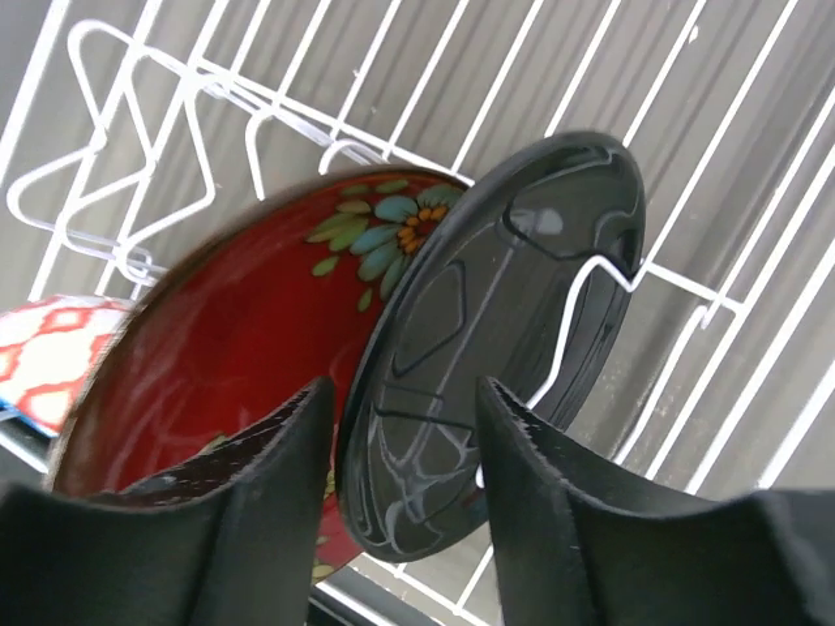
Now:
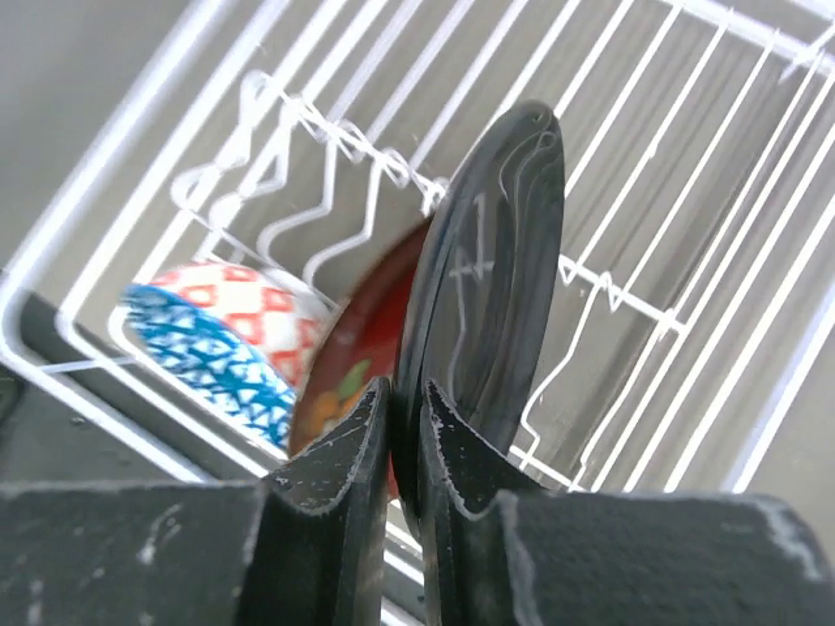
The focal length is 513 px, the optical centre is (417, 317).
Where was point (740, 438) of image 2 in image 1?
out of view
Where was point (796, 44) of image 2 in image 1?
out of view
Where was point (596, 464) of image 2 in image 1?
hidden
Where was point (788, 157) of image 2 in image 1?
out of view
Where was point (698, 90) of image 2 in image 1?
out of view
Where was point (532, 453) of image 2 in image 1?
hidden
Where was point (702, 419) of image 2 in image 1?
[778, 423]
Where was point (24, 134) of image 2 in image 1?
out of view
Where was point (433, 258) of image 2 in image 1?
moved
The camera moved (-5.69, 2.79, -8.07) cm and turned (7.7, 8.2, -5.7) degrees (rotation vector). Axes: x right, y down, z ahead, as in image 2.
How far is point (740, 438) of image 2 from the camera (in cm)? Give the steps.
Same point in image 1: out of view, so can't triangulate
Estimated depth ≈ 30.8 cm
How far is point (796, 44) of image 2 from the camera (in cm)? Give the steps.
Same point in image 1: out of view, so can't triangulate
Estimated depth ≈ 33.7 cm
